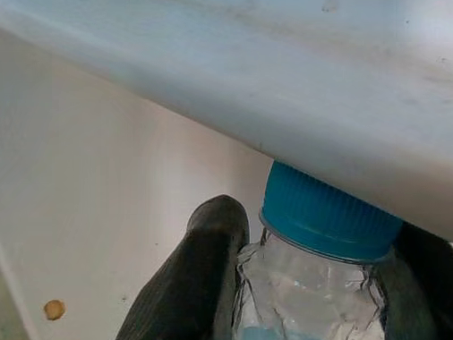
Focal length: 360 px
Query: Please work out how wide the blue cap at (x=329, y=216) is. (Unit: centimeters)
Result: 1.4 cm.
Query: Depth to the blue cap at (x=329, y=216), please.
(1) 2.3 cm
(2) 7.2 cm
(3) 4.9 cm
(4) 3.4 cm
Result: (2)
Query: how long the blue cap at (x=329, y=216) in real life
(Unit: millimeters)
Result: 28 mm.
